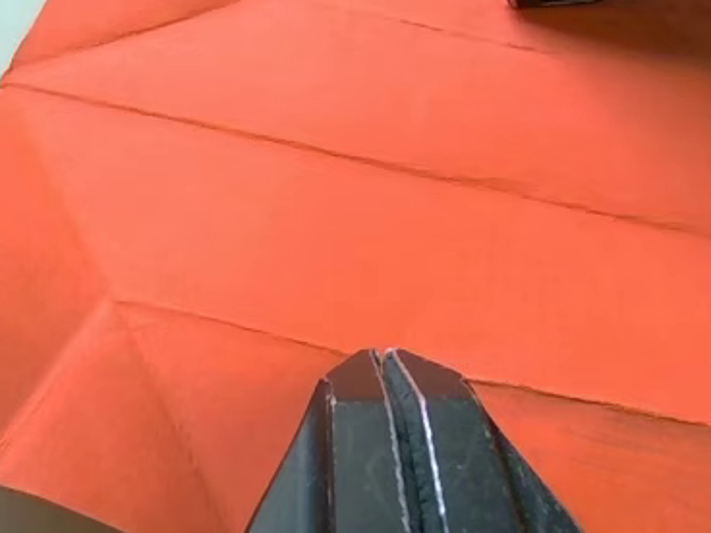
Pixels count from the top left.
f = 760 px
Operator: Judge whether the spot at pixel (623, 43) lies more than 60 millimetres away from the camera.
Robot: Yes
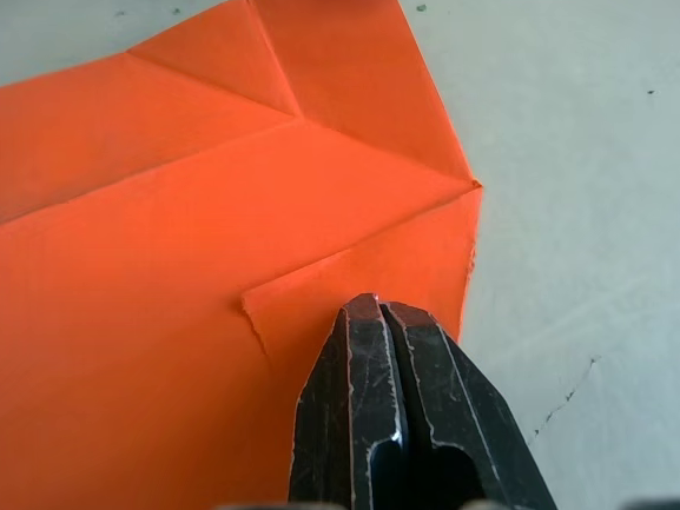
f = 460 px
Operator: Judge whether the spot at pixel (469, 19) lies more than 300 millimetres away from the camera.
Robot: No
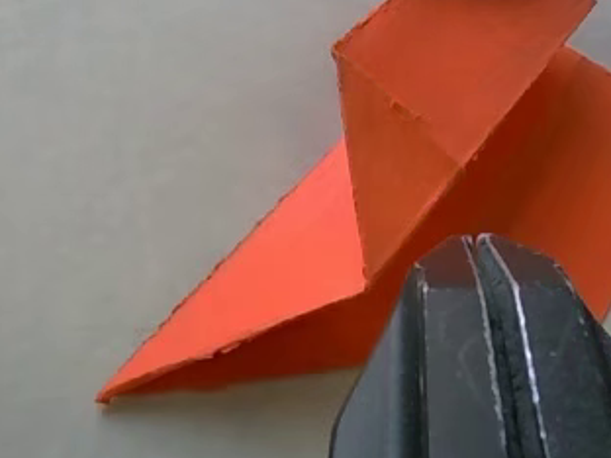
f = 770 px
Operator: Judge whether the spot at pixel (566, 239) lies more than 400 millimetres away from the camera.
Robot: No
